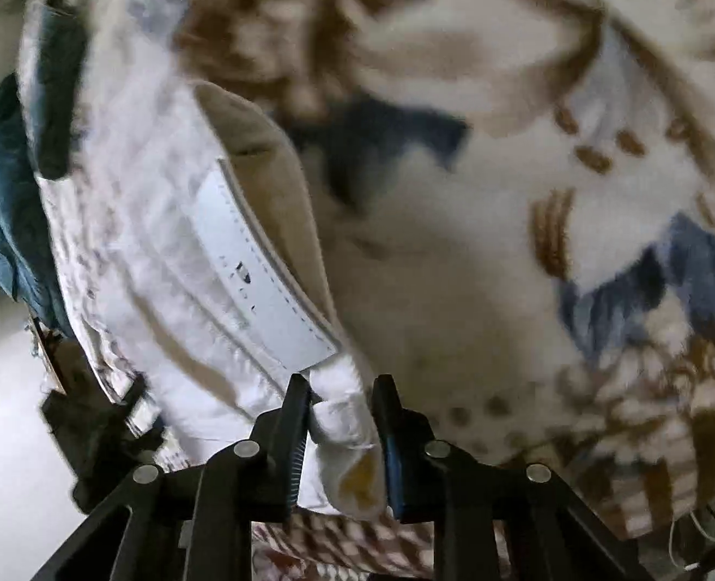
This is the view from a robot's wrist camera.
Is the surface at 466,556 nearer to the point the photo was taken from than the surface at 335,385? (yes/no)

Yes.

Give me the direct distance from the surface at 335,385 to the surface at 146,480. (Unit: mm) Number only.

63

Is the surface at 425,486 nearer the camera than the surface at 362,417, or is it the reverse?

surface at 425,486

